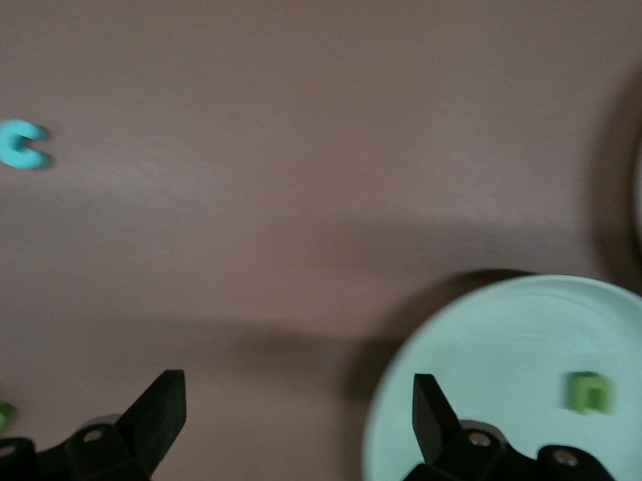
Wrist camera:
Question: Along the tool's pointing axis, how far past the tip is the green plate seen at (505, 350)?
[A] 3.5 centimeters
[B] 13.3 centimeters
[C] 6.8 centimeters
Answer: C

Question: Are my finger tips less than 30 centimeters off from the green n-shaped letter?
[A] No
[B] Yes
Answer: B

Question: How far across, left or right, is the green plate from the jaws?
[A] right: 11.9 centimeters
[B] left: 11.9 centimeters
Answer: A

